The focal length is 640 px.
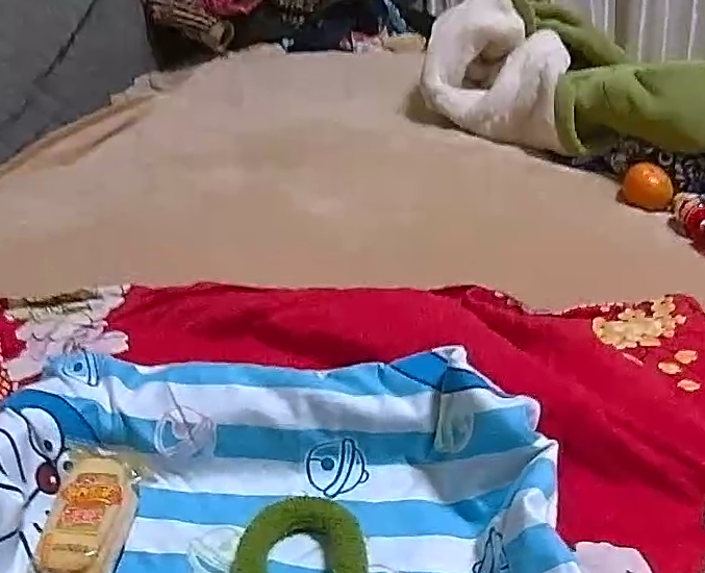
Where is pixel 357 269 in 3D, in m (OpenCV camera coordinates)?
(0.005, -0.015, 0.568)

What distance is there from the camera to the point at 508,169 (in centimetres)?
79.9

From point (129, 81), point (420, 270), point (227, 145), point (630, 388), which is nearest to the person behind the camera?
point (630, 388)

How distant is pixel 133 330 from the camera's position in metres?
0.480

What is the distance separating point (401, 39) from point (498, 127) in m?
0.962

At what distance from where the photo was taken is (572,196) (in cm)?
73.3

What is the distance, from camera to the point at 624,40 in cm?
222.5

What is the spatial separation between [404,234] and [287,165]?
0.244 m

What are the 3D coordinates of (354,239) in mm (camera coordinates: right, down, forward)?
(2, -46, 619)

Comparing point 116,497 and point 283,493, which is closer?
point 116,497

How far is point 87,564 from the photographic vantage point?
27.5 cm

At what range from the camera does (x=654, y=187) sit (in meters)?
0.718

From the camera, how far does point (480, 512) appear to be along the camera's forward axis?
0.314 m

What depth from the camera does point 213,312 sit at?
0.461 metres

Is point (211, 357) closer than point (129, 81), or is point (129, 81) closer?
point (211, 357)

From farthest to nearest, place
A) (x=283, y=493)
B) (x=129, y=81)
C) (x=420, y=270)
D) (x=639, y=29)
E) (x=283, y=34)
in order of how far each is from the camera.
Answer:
(x=639, y=29)
(x=283, y=34)
(x=129, y=81)
(x=420, y=270)
(x=283, y=493)

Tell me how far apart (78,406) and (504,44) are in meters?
0.848

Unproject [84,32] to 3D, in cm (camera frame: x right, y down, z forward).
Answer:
(-56.2, -59.0, 125.4)

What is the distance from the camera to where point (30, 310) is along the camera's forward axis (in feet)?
1.693

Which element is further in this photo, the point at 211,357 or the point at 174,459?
the point at 211,357

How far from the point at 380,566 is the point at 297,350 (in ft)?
0.556

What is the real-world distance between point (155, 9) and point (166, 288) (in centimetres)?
131.4

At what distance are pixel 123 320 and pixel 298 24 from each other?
138.1cm
